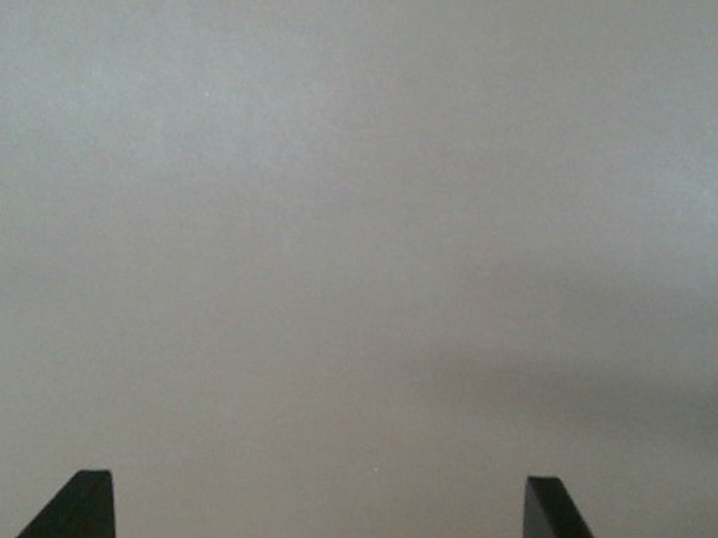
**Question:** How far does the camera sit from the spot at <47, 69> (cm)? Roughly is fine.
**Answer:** Looks like 58 cm.

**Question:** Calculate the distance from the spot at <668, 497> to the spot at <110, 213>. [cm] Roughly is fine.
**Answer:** Around 53 cm.

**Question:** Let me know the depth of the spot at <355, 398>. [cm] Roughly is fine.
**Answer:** Around 60 cm.

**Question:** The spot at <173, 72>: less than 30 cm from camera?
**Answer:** No

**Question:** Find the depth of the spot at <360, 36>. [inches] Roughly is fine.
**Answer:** 22 in or so.

